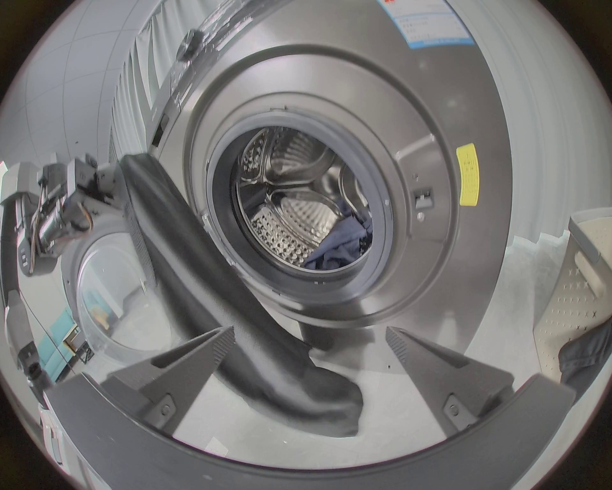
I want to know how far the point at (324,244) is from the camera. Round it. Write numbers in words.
forty-one centimetres
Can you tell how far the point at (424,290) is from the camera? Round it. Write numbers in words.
eighteen centimetres
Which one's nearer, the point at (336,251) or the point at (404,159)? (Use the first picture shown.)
the point at (404,159)
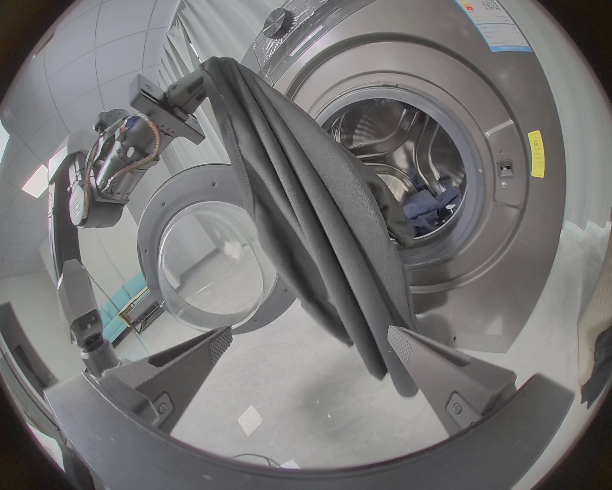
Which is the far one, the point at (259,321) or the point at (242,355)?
the point at (242,355)
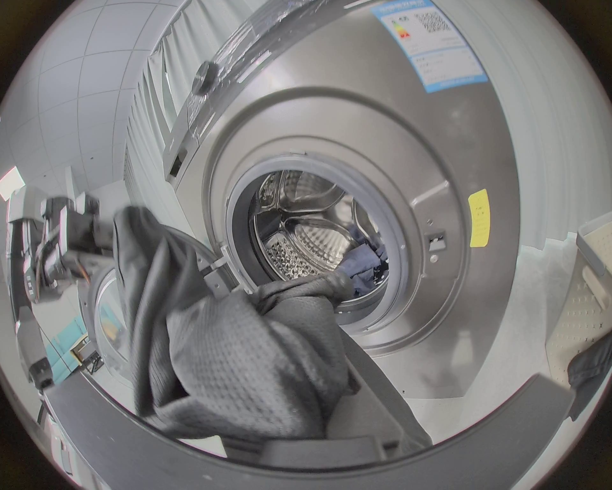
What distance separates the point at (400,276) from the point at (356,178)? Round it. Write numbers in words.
twelve centimetres
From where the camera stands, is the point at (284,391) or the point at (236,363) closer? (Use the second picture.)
the point at (284,391)
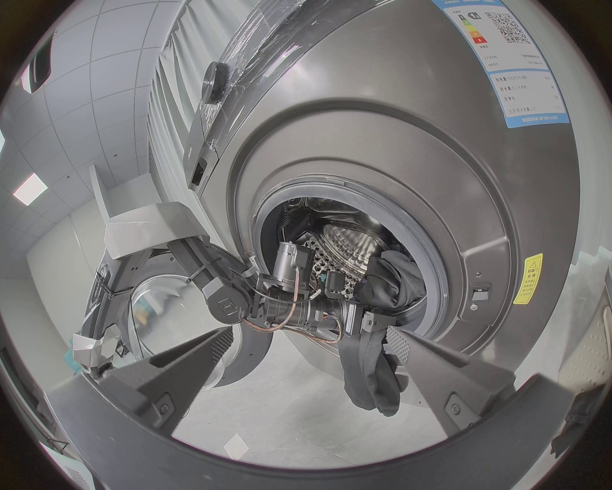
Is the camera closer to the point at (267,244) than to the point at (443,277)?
no
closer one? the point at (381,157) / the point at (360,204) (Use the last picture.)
the point at (381,157)
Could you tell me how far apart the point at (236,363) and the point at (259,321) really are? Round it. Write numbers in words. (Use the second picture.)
thirty-four centimetres
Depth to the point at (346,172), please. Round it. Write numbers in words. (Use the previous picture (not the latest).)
sixteen centimetres
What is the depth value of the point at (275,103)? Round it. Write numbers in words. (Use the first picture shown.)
fifteen centimetres
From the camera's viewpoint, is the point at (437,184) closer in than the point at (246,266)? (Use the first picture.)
yes
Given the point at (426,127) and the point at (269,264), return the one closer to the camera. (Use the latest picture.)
the point at (426,127)
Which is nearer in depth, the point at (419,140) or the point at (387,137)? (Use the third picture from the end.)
the point at (419,140)
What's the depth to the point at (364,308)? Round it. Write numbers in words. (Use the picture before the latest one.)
twenty-nine centimetres
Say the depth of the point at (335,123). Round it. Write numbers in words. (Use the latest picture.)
twelve centimetres
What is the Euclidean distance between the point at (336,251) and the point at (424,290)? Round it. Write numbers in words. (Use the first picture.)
twenty-one centimetres
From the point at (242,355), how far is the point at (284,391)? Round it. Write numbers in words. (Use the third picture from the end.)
twenty-eight centimetres
